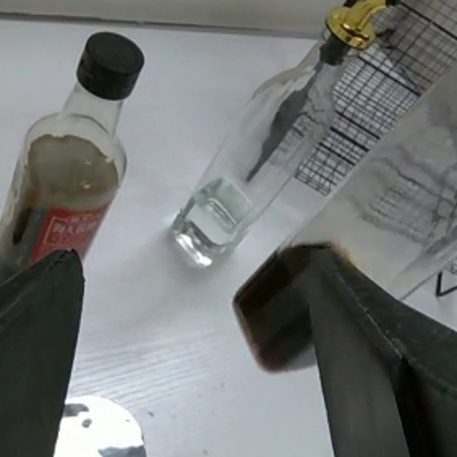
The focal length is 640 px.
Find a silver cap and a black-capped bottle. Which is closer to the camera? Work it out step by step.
Silver cap: at (101, 449), depth: about 29.5 cm
Black-capped bottle: at (68, 175), depth: about 36.3 cm
Compare the depths: 29.5 < 36.3
Closer: silver cap
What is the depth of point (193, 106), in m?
0.72
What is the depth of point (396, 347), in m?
0.09
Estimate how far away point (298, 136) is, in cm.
46.6
